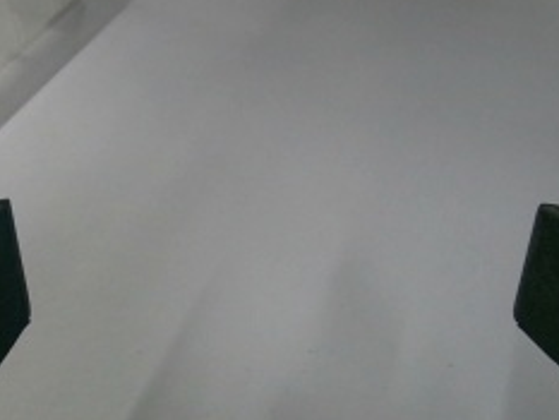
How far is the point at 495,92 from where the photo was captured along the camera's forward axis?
20.7 cm

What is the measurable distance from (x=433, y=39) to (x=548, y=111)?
2.22 inches

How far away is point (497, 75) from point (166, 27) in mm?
140

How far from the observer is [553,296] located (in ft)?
0.290

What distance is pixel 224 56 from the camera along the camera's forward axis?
0.219 metres

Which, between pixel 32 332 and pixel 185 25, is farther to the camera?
pixel 185 25

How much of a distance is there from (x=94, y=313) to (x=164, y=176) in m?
0.055

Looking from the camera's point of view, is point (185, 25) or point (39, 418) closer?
point (39, 418)

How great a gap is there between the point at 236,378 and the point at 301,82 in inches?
4.82

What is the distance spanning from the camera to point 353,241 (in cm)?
16.2

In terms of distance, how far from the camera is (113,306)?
145mm

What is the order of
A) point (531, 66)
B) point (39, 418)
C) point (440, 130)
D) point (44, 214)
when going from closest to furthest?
point (39, 418), point (44, 214), point (440, 130), point (531, 66)

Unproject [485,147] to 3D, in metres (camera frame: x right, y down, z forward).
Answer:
(0.071, -0.022, 0.189)

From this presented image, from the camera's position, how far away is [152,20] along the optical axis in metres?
0.235

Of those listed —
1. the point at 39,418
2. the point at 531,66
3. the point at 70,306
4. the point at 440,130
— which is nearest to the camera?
the point at 39,418

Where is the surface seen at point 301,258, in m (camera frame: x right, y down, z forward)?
(0.006, 0.015, 0.157)

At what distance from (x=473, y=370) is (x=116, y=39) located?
0.191 metres

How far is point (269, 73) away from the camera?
21.2cm

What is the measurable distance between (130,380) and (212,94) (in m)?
0.116

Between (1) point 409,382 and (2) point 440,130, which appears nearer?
(1) point 409,382

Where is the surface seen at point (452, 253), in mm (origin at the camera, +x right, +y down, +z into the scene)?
(51, 13, 160)

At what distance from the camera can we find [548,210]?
8.8cm

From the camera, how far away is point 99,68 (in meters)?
0.213
